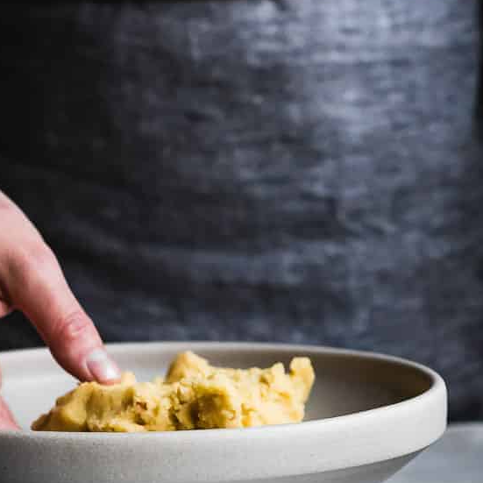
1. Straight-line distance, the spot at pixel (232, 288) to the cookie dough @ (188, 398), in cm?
I get 35.2 cm.
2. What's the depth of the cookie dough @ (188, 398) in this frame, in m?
Approximately 0.846 m.
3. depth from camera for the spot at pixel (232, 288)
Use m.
Roughly 1.196 m.
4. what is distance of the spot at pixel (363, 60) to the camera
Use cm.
That's 117.4 cm.
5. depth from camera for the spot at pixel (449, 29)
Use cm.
Roughly 119.2 cm from the viewpoint.
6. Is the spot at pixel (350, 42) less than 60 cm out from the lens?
No.
